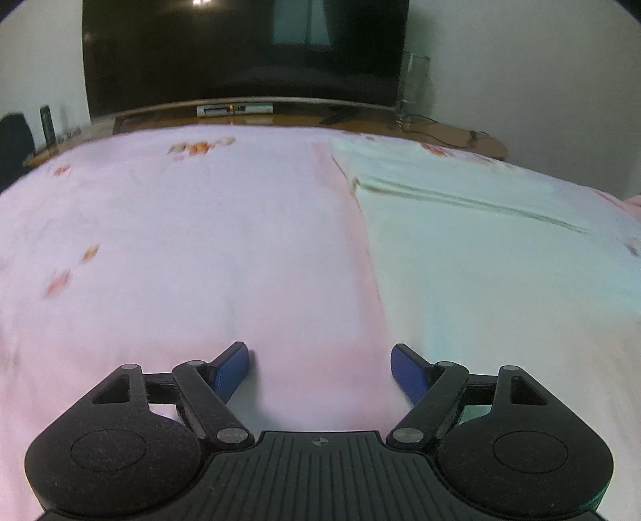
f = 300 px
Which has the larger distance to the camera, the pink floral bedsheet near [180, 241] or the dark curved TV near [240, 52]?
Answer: Looking at the pink floral bedsheet near [180, 241] and the dark curved TV near [240, 52], the one further back is the dark curved TV.
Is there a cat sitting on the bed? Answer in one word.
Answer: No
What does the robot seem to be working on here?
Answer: It seems to be handling or folding a pale piece of fabric laid out on a bed.
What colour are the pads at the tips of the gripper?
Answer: Dark blue
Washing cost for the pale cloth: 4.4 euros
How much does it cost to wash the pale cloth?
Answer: Washing the pale cloth costs 4.4 euros.
